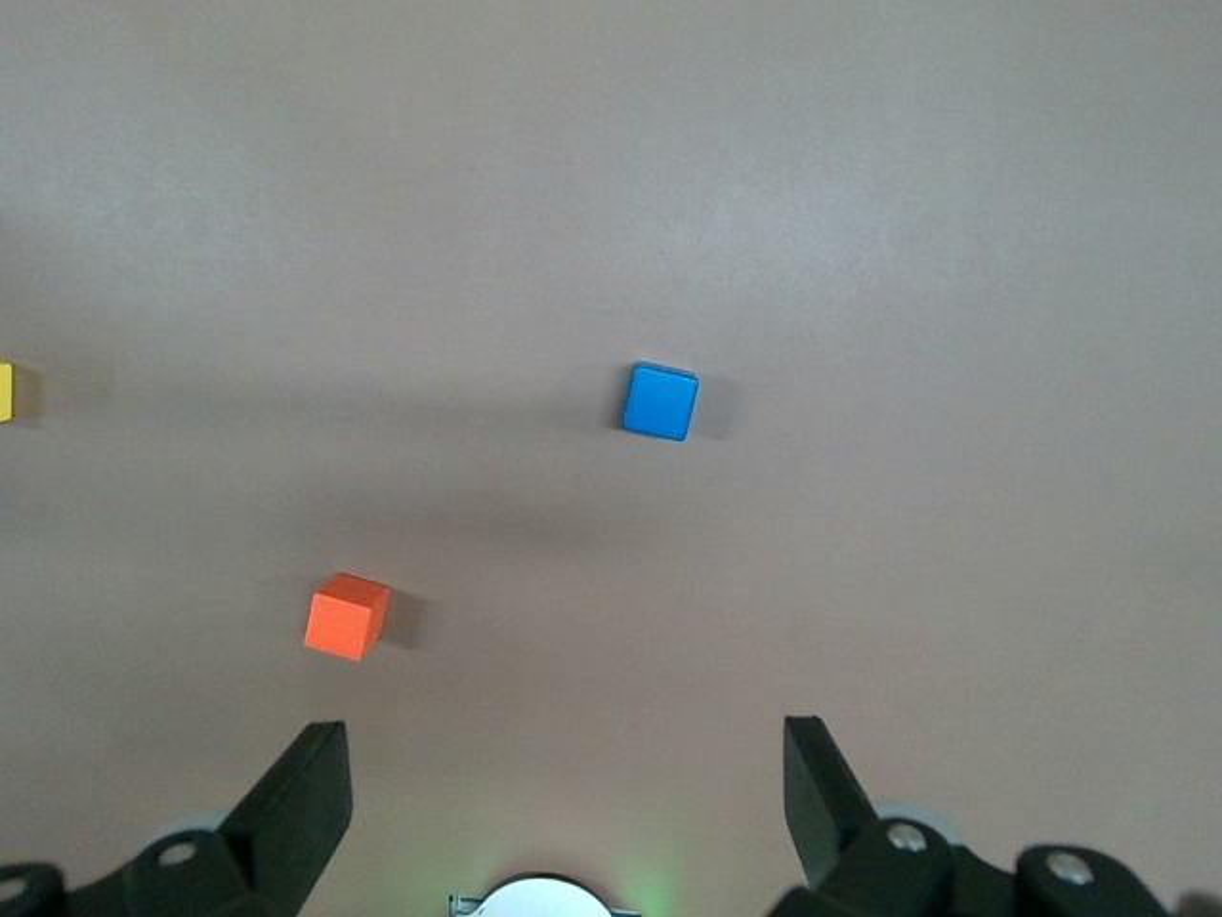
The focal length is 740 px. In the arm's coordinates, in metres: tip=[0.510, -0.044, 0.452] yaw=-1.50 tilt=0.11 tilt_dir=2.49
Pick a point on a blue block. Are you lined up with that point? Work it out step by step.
Blue block: pixel (659, 409)
Where the gripper would land: (635, 433)
Gap right in the picture ≈ 0.019 m
Gap up in the picture ≈ 0.019 m
Picture right, in the arm's axes = (cos(yaw), sin(yaw)) = (cos(-1.50), sin(-1.50)) = (0.071, -0.997)
Picture up, in the arm's axes = (-sin(yaw), cos(yaw)) = (0.997, 0.071)
Move = gap right × picture right + gap up × picture up = 0.019 × (0.071, -0.997) + 0.019 × (0.997, 0.071) = (0.020, -0.018) m
Target = tip + move = (0.510, -0.044) + (0.020, -0.018) = (0.530, -0.062) m
Distance to move = √(0.020² + (-0.018)²) = 0.027 m
Lined up (within 0.02 m)? 0.027 ≥ 0.02, so no
